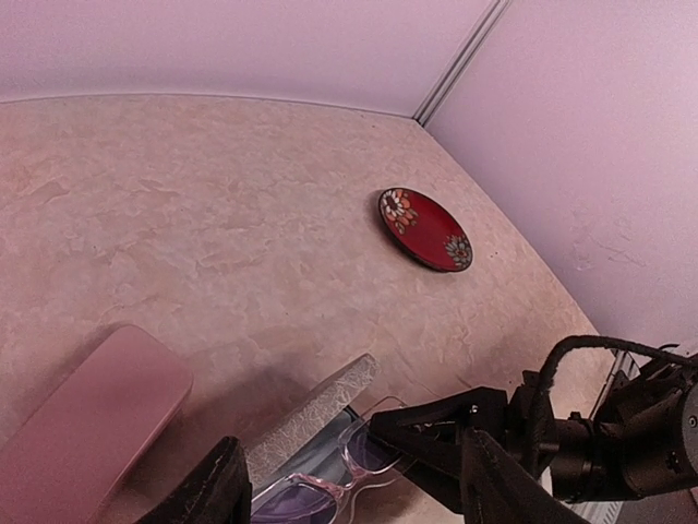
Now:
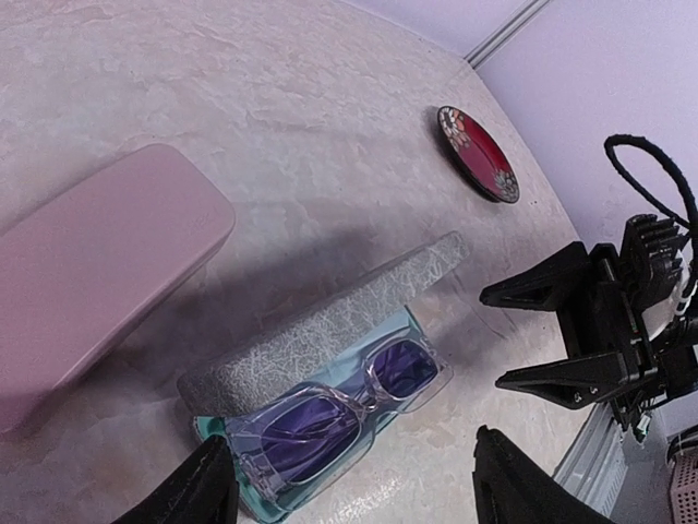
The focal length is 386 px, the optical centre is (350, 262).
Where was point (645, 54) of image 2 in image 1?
[582, 71]
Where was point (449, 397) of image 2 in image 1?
hidden
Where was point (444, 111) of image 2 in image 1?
[386, 196]
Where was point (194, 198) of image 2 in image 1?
[159, 367]
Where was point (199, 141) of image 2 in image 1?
[159, 302]
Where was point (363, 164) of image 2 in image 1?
[306, 281]
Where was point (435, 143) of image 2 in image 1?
[380, 232]
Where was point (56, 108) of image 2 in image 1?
[42, 296]
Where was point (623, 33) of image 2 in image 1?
[557, 56]
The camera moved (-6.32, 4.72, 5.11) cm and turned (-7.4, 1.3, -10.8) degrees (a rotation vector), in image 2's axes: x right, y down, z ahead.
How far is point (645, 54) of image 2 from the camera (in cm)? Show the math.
Same point in image 1: (582, 71)
Lens distortion: too large to triangulate
Depth by eye ~ 54.6 cm
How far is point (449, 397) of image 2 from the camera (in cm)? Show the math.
Same point in image 1: hidden, so can't triangulate
Depth by eye ~ 26.8 cm
